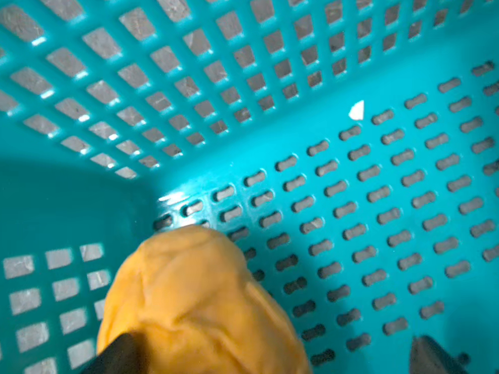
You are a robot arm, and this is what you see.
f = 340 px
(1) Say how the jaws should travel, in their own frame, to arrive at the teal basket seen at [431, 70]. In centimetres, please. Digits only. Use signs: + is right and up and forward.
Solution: 6.1, 5.5, 7.9
